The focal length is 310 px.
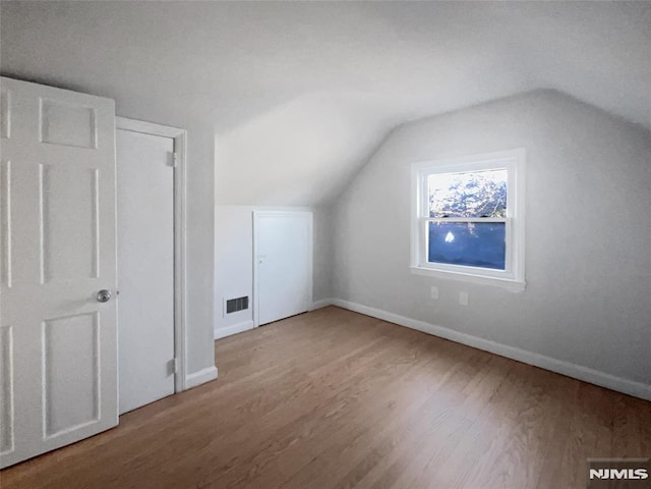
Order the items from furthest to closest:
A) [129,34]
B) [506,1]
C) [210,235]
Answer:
[210,235] > [129,34] > [506,1]

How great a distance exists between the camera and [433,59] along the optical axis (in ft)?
6.59

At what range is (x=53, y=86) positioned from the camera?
1.69 metres

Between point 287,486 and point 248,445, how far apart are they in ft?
1.23

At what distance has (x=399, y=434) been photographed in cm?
185

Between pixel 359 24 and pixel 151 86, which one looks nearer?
pixel 359 24

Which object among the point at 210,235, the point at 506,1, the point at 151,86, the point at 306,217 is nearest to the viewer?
the point at 506,1

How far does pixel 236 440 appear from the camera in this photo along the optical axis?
5.90ft

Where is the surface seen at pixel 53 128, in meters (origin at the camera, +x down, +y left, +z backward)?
(-0.61, 1.45, -1.62)

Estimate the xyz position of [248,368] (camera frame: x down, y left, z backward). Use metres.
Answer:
(1.09, 0.67, -2.68)

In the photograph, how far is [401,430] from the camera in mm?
1888

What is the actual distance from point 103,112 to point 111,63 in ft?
0.89

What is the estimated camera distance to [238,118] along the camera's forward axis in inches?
95.8

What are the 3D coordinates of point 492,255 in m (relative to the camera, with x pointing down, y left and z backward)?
(0.11, -1.69, -3.08)

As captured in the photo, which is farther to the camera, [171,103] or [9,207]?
[171,103]

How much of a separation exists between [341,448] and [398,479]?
343mm

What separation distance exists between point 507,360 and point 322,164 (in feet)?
8.97

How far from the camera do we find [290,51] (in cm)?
183

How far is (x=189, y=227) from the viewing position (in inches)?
90.0

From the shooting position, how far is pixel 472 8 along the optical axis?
1430mm

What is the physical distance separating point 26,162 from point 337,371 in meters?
2.47

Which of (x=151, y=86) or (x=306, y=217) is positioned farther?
(x=306, y=217)

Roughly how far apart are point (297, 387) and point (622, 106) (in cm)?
305
